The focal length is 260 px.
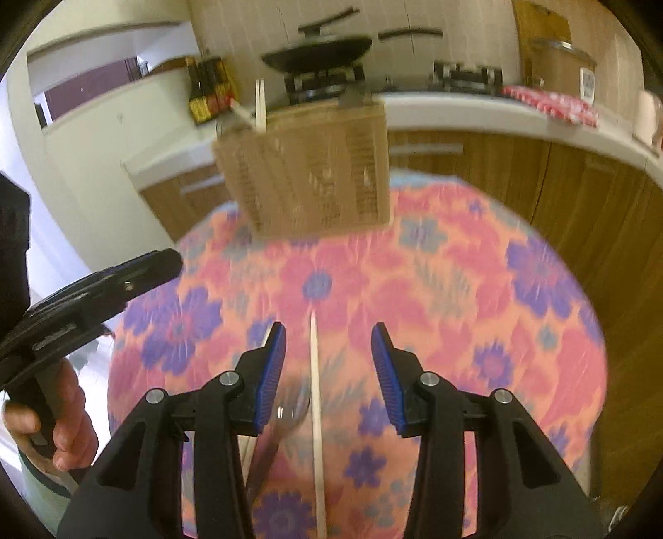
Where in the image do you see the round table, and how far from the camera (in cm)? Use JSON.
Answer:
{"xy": [518, 315], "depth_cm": 18.9}

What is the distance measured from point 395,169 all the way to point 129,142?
26.59 inches

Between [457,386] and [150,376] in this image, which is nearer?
[457,386]

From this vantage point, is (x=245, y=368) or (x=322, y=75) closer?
(x=245, y=368)

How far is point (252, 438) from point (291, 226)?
23.1 cm

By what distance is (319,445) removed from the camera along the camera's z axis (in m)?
0.156

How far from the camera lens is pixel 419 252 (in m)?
0.264

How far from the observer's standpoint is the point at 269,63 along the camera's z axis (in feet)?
1.624

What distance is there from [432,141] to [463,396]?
1.470 feet

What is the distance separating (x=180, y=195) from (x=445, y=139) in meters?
0.602

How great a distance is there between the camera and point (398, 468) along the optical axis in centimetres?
13.5

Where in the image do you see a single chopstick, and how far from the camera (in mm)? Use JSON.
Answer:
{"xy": [317, 415], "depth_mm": 173}

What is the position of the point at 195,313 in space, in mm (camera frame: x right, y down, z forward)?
(-158, 51, 265)

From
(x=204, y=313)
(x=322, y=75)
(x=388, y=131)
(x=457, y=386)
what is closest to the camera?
(x=457, y=386)

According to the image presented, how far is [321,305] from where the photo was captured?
24.3 cm

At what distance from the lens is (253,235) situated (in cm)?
32.1

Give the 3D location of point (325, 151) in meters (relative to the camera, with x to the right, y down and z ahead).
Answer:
(-0.005, -0.113, 0.225)

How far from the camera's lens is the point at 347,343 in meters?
0.212

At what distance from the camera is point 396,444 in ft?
0.486

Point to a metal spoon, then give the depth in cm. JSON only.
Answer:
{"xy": [290, 411], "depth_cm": 17.9}

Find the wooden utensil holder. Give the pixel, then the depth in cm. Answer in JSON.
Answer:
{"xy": [315, 170], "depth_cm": 24.2}
